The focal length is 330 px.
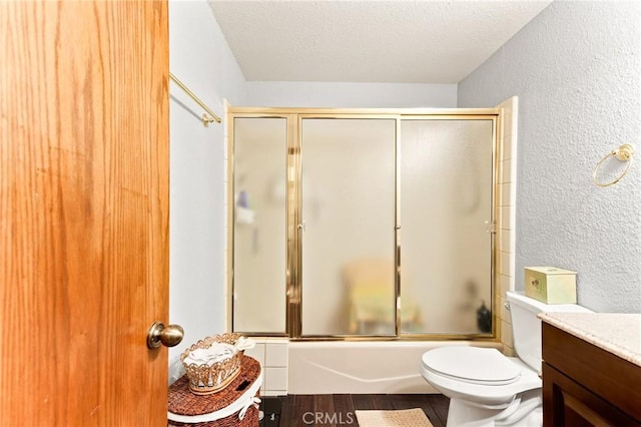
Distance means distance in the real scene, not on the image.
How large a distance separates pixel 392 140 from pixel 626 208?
132 cm

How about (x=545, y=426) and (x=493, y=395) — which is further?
(x=493, y=395)

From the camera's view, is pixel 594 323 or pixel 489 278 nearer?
pixel 594 323

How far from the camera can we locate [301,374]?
7.27ft

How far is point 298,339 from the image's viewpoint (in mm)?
2262

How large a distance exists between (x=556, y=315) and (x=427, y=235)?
1.31m

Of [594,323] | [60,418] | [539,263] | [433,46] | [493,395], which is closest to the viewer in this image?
[60,418]

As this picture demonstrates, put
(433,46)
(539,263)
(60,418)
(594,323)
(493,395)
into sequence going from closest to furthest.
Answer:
(60,418) → (594,323) → (493,395) → (539,263) → (433,46)

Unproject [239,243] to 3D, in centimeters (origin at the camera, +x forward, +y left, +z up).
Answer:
(227, 55, -20)

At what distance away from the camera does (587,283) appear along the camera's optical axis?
152cm

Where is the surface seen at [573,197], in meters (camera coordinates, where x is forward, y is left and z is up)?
(1.60, -1.22, 0.08)

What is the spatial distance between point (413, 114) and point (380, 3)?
78 centimetres

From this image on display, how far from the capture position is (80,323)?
1.57ft

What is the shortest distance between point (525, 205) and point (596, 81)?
76 cm

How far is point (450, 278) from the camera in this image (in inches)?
91.0

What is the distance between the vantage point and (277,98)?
9.42 ft

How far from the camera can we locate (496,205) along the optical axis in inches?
89.9

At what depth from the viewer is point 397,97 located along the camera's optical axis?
2.90 m

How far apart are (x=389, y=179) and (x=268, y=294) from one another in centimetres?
115

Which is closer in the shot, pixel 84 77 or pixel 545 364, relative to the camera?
pixel 84 77

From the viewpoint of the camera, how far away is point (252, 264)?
7.46 ft

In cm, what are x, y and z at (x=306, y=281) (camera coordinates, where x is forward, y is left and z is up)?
(229, 9, -47)

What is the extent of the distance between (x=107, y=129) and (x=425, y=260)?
6.98ft
